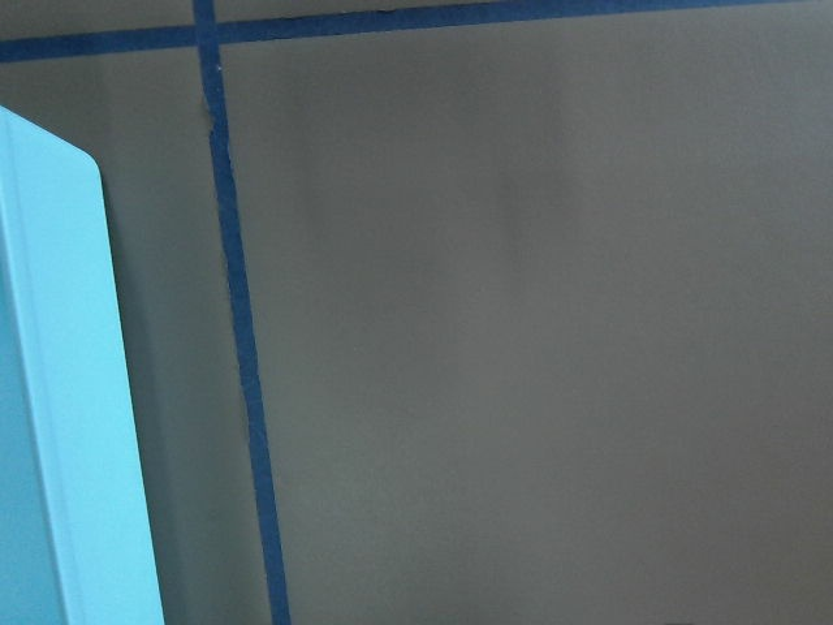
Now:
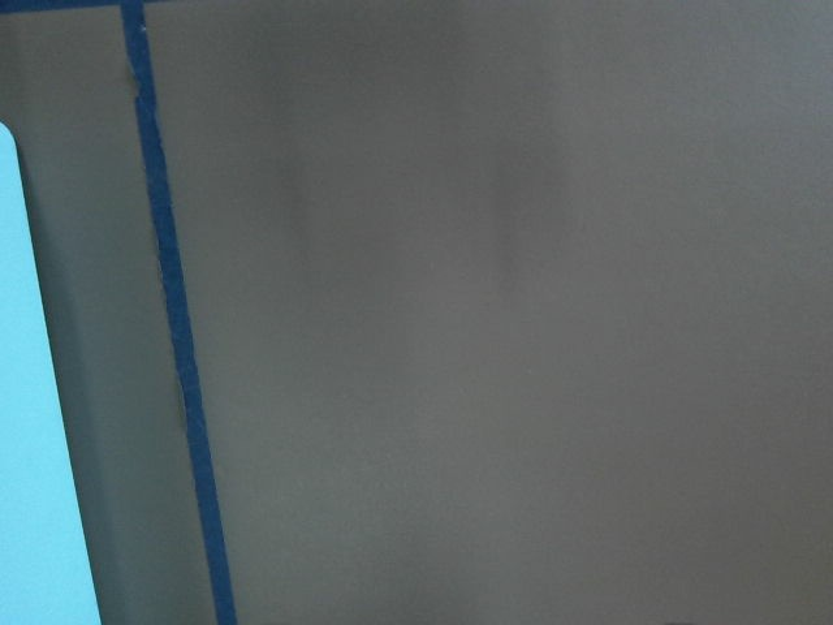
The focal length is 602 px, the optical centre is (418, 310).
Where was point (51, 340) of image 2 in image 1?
[126, 355]
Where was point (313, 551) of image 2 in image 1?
[365, 561]
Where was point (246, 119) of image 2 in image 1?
[311, 150]
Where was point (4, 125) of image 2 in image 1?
[90, 156]
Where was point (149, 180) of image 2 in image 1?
[220, 207]
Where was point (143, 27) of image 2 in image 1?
[219, 67]
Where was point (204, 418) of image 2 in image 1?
[266, 431]
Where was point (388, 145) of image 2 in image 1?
[443, 174]
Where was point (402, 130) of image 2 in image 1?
[456, 161]
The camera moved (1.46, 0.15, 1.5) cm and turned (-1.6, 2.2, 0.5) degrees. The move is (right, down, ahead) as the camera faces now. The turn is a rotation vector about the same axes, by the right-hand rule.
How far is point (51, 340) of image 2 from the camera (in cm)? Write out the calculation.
In image 1: (126, 355)
Lens distortion: small
Corrected for the turn = (126, 355) rotated by (1.6, -2.2, -0.5) degrees = (98, 342)
Parallax in x = 98 - 51 = 47 px
Pixels from centre = 98 - 418 = -320 px
Depth = (focal length · move right - pixels from centre · move ahead) / parallax = (602 · 1.46 - (-320) · 1.5) / 47 = (878.92 - (-480)) / 47 = 1358.92 / 47 = 28.9 cm
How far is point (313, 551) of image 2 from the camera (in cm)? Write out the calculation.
In image 1: (365, 561)
Lens distortion: small
Corrected for the turn = (365, 561) rotated by (1.6, -2.2, -0.5) degrees = (344, 543)
Parallax in x = 344 - 313 = 31 px
Pixels from centre = 344 - 418 = -74 px
Depth = (focal length · move right - pixels from centre · move ahead) / parallax = (602 · 1.46 - (-74) · 1.5) / 31 = (878.92 - (-111)) / 31 = 989.92 / 31 = 31.9 cm
